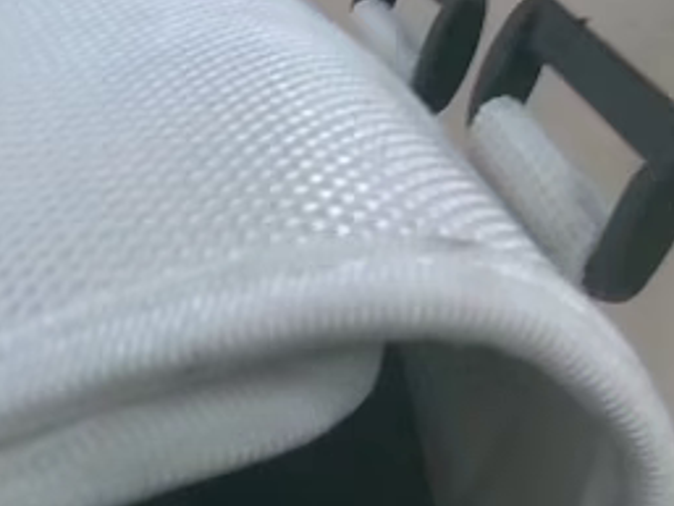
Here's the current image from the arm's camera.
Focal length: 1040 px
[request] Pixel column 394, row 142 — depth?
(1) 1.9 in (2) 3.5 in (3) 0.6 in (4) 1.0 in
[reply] 2
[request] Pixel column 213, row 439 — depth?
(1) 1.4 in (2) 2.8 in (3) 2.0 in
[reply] 2
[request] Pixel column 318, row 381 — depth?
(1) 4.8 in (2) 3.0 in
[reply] 2
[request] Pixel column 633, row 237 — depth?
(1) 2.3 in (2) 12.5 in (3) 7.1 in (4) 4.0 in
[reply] 4
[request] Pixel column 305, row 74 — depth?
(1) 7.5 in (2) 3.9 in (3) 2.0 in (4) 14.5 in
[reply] 2
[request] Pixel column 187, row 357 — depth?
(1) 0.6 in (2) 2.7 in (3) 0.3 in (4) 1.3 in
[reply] 2
